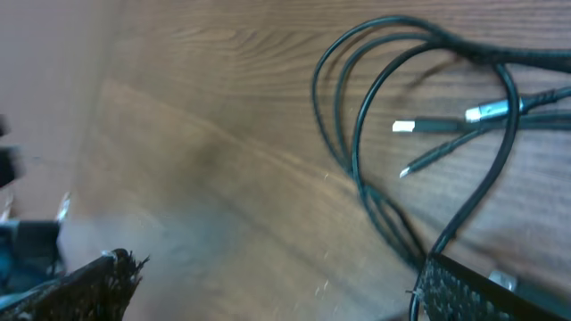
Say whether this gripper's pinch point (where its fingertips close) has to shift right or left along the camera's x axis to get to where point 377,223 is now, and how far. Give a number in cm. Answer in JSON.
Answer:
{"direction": "right", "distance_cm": 7.1}

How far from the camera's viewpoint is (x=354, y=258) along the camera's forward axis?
222 mm

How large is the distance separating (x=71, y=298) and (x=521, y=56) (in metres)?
0.240

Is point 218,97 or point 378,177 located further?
point 218,97

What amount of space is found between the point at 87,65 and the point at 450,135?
0.781 m

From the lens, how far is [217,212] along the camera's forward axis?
0.336 m

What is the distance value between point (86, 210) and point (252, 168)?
0.509 meters

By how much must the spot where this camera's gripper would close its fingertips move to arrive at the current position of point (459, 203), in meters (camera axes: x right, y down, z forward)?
(0.112, -0.006, 0.089)

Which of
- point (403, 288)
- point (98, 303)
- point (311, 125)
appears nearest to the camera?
point (98, 303)

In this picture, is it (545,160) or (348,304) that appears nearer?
(545,160)

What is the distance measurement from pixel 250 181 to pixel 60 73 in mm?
614

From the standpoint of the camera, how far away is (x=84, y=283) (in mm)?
70

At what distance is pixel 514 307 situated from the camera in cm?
6.1

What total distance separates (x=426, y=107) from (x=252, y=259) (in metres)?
0.209

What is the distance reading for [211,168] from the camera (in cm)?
35.5

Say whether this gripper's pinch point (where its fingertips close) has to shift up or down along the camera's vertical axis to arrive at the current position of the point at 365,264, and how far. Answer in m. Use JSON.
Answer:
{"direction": "down", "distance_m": 0.044}

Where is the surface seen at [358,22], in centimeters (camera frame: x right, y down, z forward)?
(6.6, -12.0, 25.2)

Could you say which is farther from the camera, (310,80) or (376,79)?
(310,80)

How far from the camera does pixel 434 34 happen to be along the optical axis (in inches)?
8.20

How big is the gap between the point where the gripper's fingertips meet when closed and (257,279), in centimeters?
20.6

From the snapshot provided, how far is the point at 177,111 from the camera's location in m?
0.430

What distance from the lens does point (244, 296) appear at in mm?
289

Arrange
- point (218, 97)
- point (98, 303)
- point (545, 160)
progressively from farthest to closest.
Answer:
point (218, 97), point (545, 160), point (98, 303)

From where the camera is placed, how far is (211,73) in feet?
1.268

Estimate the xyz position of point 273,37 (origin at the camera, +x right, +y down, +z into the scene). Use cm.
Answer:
(-1.1, -13.4, 32.0)

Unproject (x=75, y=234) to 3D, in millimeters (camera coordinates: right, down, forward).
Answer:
(-468, 169, 647)

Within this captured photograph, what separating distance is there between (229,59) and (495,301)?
359mm
